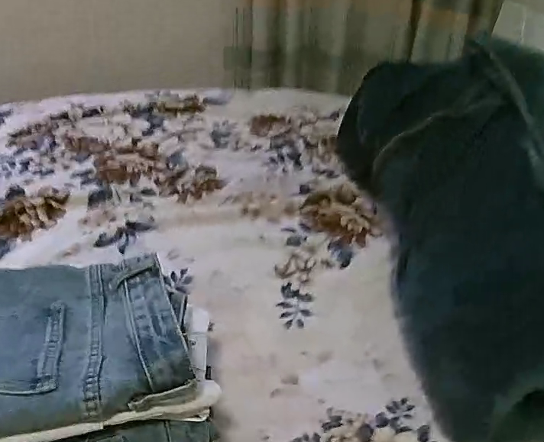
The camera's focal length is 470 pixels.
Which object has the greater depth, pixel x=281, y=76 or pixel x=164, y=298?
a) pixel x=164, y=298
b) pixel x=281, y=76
b)
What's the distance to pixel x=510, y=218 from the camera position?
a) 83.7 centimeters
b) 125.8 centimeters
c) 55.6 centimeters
c)
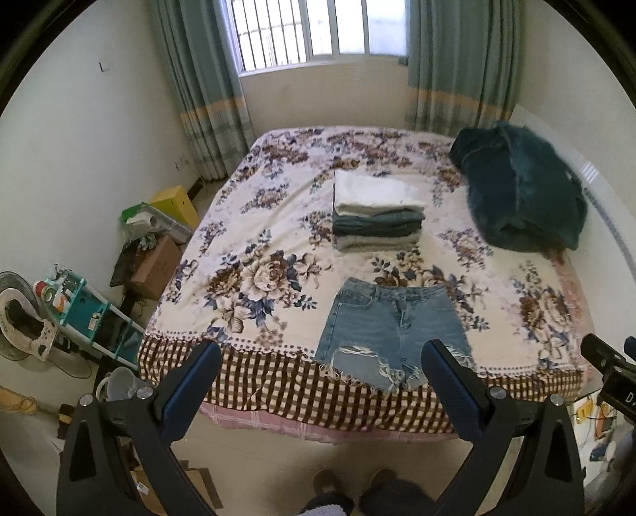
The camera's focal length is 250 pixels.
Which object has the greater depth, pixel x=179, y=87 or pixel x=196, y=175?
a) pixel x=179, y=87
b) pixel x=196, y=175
b)
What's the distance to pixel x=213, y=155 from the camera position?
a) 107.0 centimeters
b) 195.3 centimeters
b)
